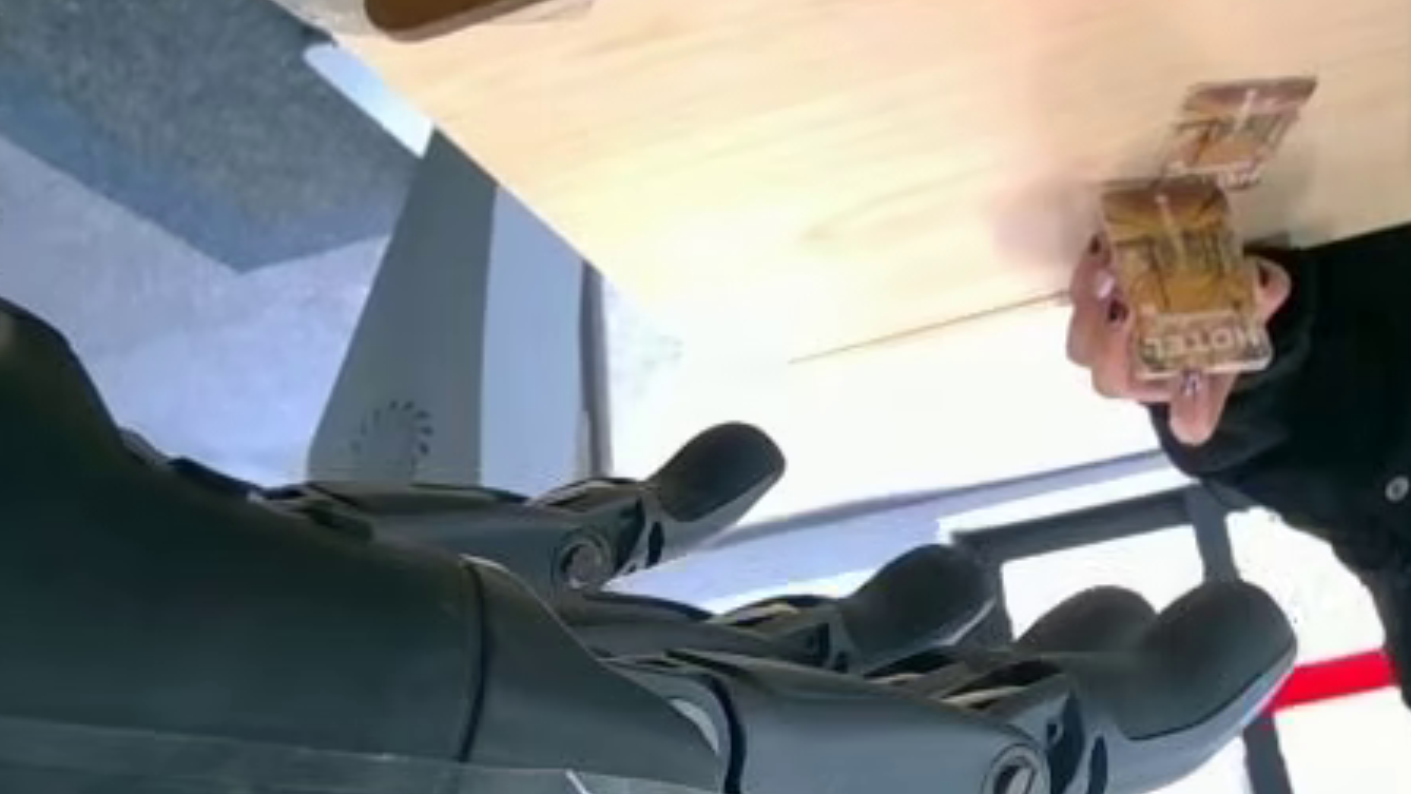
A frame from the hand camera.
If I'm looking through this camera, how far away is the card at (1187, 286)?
22.0 in.
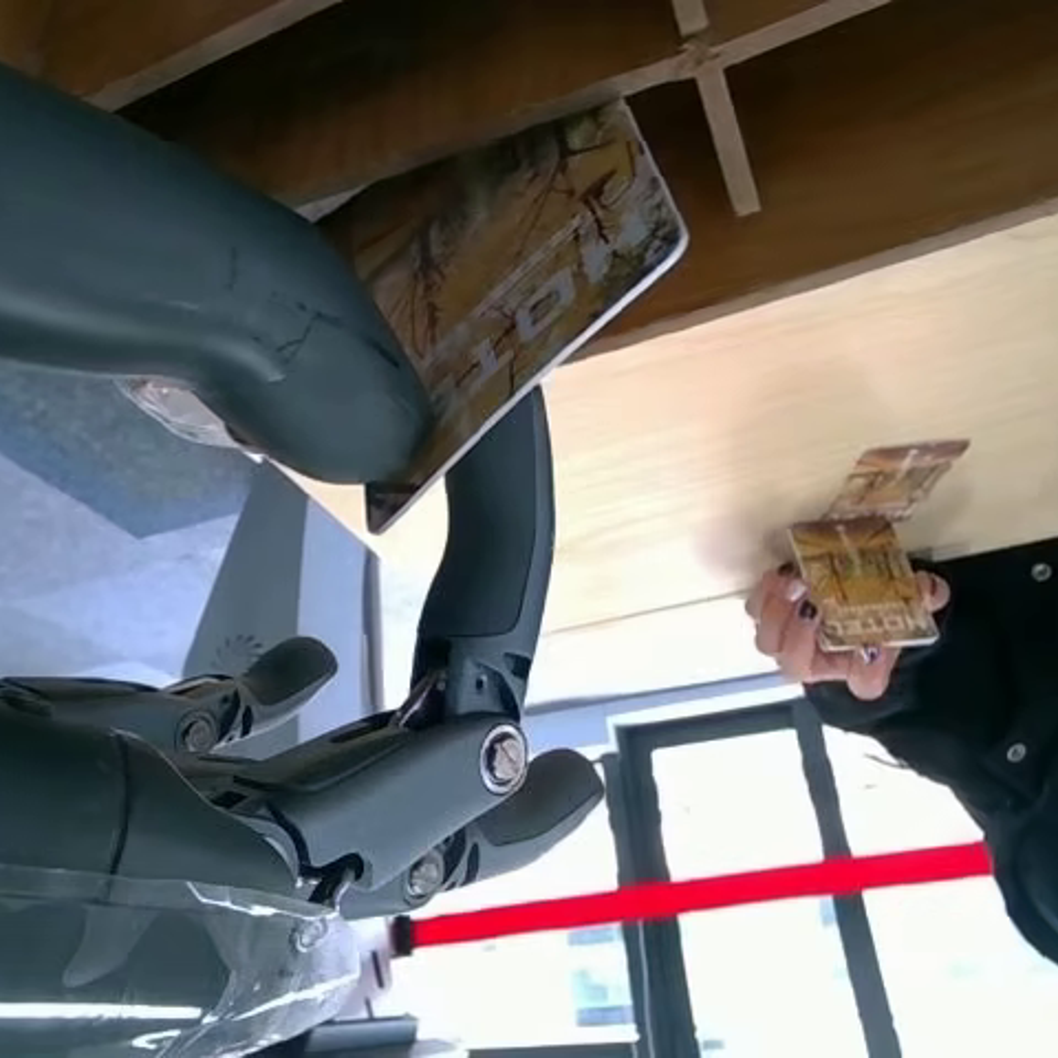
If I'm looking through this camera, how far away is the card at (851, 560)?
20.2 in.
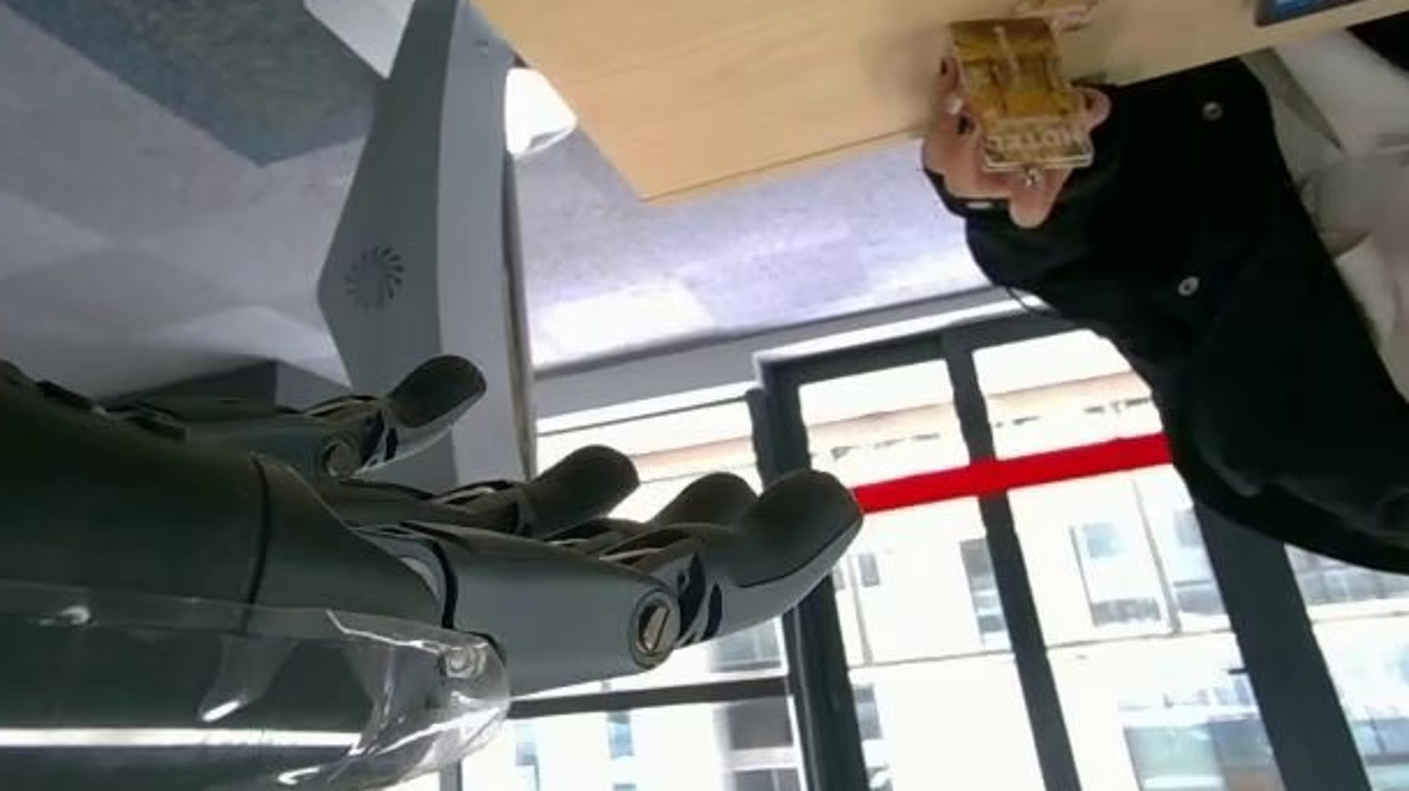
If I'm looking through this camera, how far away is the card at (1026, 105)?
20.0 in.
